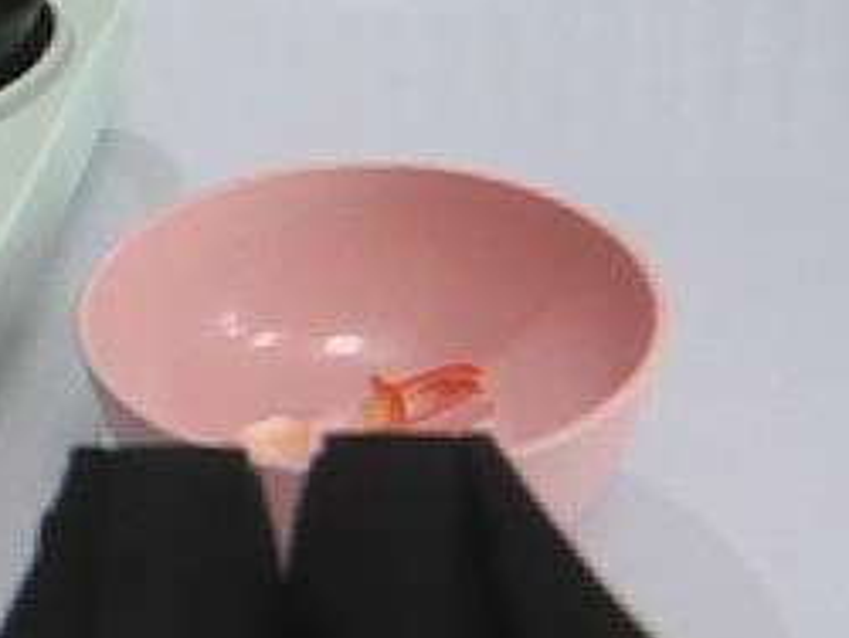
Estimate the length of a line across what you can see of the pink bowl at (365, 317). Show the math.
True size ≈ 12.5 cm
Edges: (87, 355), (660, 328)
Apparent size = sqrt((660 - 87)^2 + (355 - 328)^2) = 574 px
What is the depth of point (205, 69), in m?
0.65
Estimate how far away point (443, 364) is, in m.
0.42
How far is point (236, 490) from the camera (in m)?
0.11
